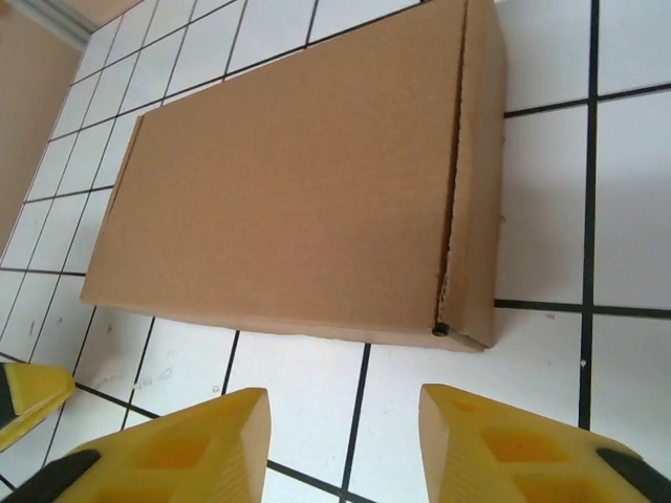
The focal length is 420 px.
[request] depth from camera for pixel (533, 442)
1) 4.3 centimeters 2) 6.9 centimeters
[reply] 2) 6.9 centimeters
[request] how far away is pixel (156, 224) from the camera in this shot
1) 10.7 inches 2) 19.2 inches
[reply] 1) 10.7 inches
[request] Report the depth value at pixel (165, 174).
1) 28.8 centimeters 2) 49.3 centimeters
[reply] 1) 28.8 centimeters
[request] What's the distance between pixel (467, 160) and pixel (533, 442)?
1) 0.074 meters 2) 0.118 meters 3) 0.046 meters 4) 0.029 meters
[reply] 2) 0.118 meters
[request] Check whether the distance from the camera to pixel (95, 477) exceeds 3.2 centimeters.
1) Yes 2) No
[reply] 1) Yes
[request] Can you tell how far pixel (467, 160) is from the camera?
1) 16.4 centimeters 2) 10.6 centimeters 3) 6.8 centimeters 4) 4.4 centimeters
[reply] 1) 16.4 centimeters
